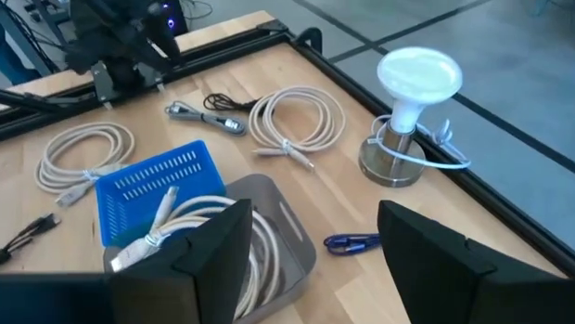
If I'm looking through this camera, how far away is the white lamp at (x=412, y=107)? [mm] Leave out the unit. 357
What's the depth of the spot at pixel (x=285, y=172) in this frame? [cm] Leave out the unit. 47.3
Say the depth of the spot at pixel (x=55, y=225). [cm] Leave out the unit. 43.3
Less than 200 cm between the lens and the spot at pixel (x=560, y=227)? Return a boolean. True
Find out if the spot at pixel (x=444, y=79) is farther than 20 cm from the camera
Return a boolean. True
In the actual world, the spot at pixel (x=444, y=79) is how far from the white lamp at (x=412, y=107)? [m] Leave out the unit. 0.045
